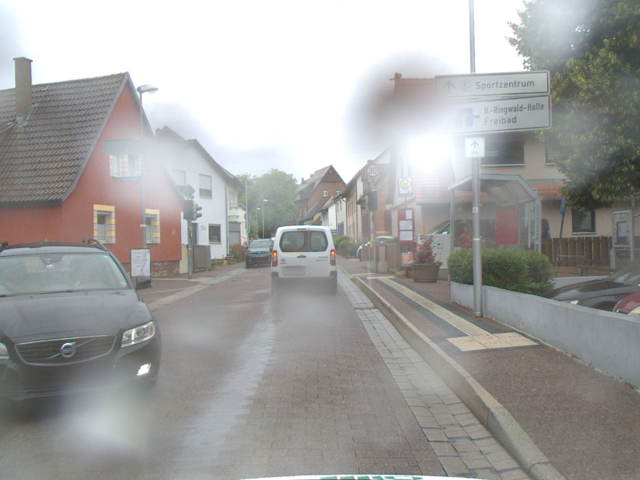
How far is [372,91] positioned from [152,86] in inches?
527

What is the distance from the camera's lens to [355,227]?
67.6m

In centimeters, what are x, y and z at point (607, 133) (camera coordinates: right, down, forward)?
(593, -210, 1317)

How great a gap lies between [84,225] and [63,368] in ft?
63.6

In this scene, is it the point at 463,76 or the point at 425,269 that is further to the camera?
the point at 425,269

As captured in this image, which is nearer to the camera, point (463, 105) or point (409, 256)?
point (463, 105)

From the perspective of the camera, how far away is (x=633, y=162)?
13.8 m

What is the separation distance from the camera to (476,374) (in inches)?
241

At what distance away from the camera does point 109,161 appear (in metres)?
25.4

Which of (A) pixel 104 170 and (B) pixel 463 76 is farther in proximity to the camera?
(A) pixel 104 170

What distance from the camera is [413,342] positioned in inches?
363

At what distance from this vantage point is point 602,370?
5.97 m

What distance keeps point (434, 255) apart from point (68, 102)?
1639 cm

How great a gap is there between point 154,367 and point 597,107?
427 inches

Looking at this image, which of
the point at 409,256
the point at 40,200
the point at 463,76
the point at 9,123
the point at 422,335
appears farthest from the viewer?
the point at 9,123

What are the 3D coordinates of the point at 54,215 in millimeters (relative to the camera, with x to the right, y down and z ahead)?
(-9387, -845, 23133)

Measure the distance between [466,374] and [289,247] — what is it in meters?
10.7

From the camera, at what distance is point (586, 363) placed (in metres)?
6.34

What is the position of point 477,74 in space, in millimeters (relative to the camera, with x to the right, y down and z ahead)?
(2445, -2454, 9947)

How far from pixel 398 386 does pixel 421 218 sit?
19335mm

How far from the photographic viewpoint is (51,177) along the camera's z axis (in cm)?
2405

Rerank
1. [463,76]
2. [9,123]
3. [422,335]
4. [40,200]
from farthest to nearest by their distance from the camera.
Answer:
[9,123]
[40,200]
[463,76]
[422,335]

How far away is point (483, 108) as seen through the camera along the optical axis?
9925mm
